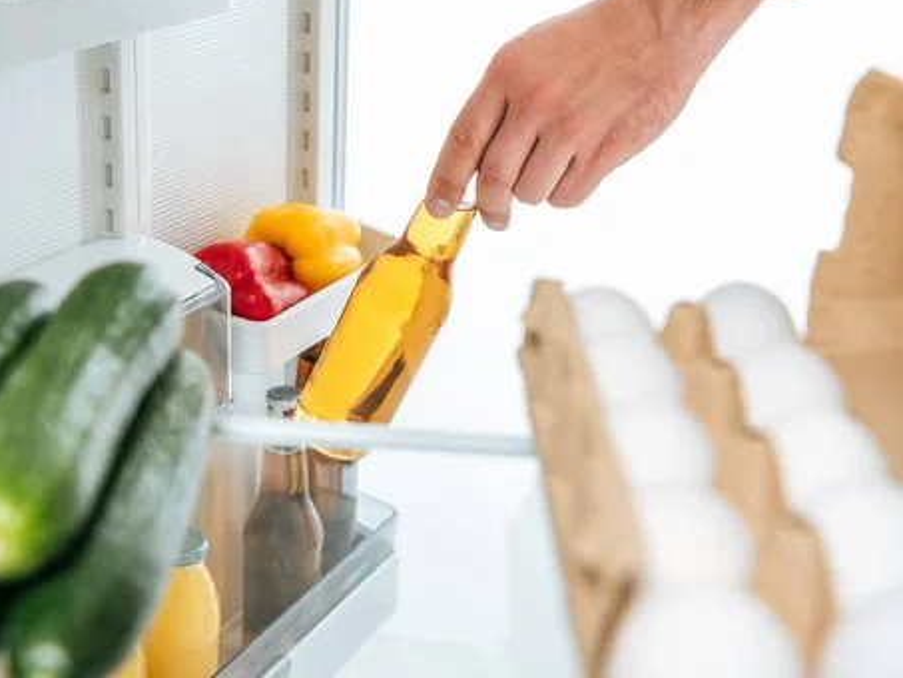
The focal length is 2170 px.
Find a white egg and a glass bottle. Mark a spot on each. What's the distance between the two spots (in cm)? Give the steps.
White egg: pixel (824, 453), depth ≈ 91.9 cm
Glass bottle: pixel (387, 326), depth ≈ 144.2 cm
Offset across the image ≈ 17.0 cm
Depth offset = 144.2 - 91.9 = 52.3 cm
Distance = √(offset across the image² + depth offset²) = √(17.0² + 52.3²) = 55.0 cm
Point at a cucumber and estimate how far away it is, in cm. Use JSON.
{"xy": [56, 423], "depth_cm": 86.9}
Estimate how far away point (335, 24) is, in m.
1.803
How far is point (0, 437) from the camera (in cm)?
85.5
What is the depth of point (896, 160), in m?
0.978
